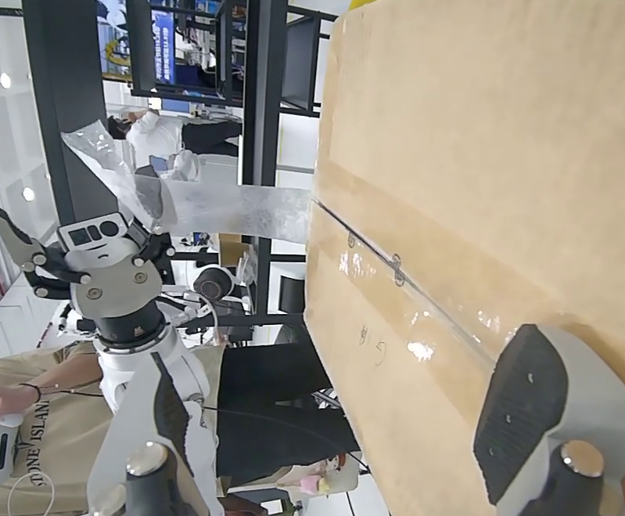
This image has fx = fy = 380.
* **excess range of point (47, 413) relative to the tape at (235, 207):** 566 millimeters
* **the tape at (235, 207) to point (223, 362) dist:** 739 millimeters
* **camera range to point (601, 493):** 57 millimeters
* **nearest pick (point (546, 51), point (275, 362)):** point (546, 51)
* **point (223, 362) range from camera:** 992 millimeters
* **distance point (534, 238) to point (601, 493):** 67 millimeters
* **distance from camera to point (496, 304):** 118 millimeters
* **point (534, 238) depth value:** 102 millimeters
